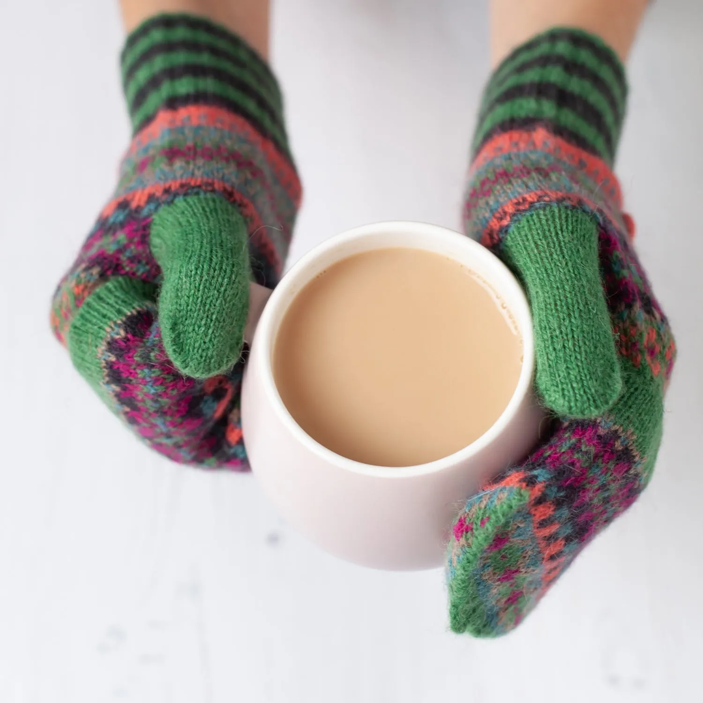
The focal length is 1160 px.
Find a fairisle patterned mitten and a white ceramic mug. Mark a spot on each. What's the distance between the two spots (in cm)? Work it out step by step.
Fairisle patterned mitten: at (573, 324), depth ≈ 35.1 cm
White ceramic mug: at (379, 491), depth ≈ 33.7 cm
Gap in the image plane ≈ 7.7 cm
Depth gap = 35.1 - 33.7 = 1.4 cm
Total distance = √(gap in the image plane² + depth gap²) = √(7.7² + 1.4²) = 7.8 cm
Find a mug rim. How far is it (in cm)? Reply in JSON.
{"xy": [380, 228], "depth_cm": 36.3}
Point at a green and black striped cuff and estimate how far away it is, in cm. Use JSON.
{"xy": [199, 73], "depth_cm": 44.9}
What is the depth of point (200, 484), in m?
0.503
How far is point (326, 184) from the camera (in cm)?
55.4
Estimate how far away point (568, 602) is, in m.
0.478
